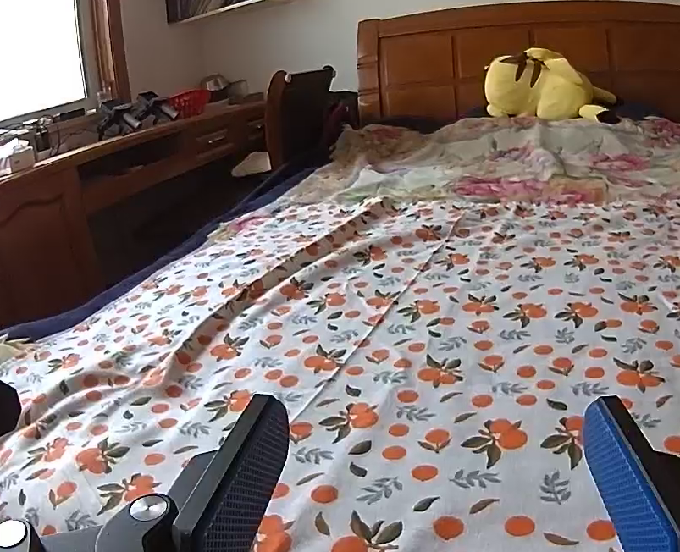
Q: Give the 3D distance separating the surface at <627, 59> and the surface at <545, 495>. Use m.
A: ~2.0 metres
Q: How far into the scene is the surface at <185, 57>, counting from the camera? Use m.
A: ~2.5 metres
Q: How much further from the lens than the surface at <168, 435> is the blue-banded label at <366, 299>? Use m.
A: no blue-banded label visible
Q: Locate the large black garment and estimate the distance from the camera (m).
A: no large black garment visible
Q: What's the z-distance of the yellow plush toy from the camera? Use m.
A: ~1.7 metres
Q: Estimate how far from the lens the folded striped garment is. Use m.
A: folded striped garment not visible
